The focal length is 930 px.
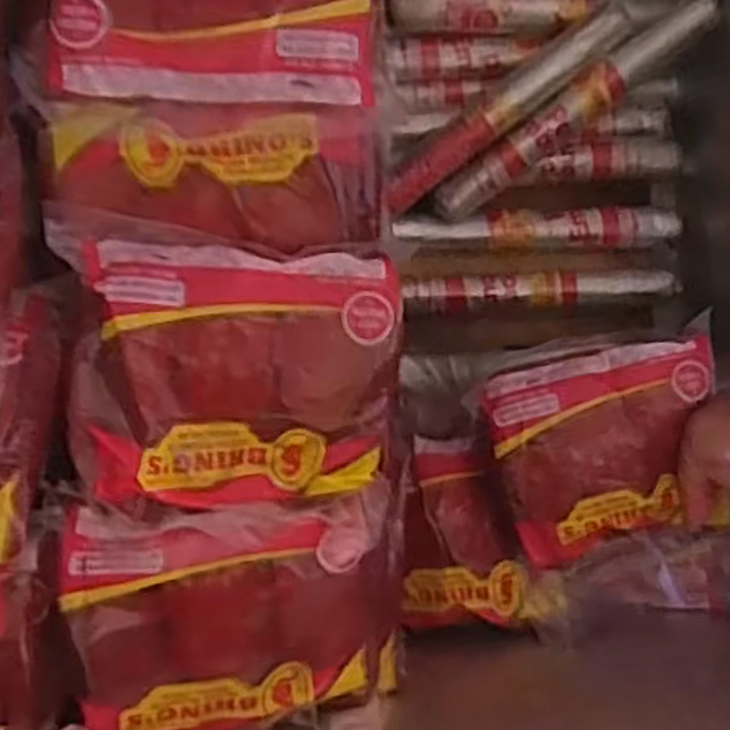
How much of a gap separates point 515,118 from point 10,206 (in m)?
0.39

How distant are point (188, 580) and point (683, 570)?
282 millimetres

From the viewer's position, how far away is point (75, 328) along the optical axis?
1.208 ft

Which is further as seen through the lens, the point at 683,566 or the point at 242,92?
the point at 683,566

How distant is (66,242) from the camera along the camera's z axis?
0.36 meters

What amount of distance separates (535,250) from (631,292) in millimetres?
80

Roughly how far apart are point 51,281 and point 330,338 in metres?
0.11

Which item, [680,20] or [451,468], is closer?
[451,468]

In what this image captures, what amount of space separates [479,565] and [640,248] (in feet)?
1.01

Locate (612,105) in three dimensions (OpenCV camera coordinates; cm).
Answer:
(17.3, -18.0, 64.3)

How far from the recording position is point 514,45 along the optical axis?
65.5 centimetres

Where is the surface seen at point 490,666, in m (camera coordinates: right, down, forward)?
(0.064, 0.154, 0.468)

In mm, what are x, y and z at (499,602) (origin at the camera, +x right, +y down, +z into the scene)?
(73, 128, 494)

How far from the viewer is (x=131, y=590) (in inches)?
14.20

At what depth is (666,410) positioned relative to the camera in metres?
0.48

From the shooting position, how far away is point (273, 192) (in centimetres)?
38.8

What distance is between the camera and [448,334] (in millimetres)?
692

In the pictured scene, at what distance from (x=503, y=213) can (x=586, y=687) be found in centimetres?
35.7

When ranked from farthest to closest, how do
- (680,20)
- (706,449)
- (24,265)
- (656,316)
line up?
(656,316), (680,20), (706,449), (24,265)

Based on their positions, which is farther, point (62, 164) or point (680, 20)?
point (680, 20)

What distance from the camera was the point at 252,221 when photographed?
0.39 m

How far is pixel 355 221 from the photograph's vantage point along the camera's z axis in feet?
1.33

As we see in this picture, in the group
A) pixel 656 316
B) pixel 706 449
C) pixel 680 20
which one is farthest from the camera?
pixel 656 316
